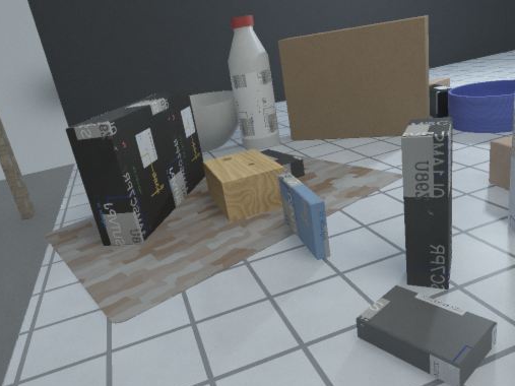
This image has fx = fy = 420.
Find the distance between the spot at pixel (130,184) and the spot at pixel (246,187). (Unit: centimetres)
10

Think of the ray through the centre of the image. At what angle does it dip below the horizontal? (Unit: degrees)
20

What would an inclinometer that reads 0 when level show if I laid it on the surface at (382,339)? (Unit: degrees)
90

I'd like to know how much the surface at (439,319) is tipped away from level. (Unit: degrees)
0

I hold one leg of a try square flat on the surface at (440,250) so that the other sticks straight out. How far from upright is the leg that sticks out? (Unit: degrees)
90

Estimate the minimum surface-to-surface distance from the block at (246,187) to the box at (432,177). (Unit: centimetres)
14

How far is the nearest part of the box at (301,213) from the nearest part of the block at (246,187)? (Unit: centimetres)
3

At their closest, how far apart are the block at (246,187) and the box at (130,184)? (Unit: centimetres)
3

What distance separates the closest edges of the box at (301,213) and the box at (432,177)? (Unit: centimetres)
5

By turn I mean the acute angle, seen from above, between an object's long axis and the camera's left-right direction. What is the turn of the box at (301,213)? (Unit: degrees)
76

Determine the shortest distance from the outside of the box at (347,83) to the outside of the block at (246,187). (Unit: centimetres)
17

